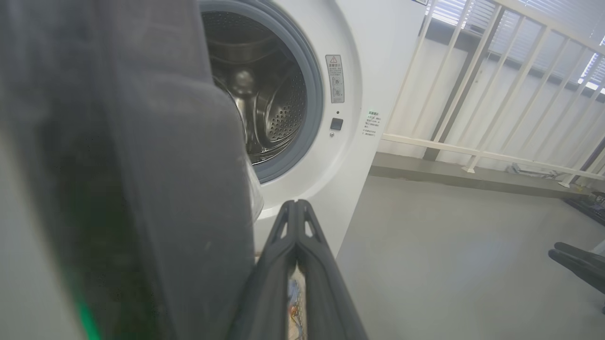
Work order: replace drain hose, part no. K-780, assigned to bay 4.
Query: Measure the straight-line distance from the white railing at column 472, row 151 to point column 428, row 132. Give it in m. Roughly is fine. Reply in plain English.
Result: The distance separating the white railing at column 472, row 151 and point column 428, row 132 is roughly 0.3 metres.
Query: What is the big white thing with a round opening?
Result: It is a front-loading washing machine.
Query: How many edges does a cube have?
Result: A cube has 12 edges.
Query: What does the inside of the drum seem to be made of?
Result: Shiny metal
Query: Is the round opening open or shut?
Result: Open
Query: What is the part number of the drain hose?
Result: The part number is K-780.
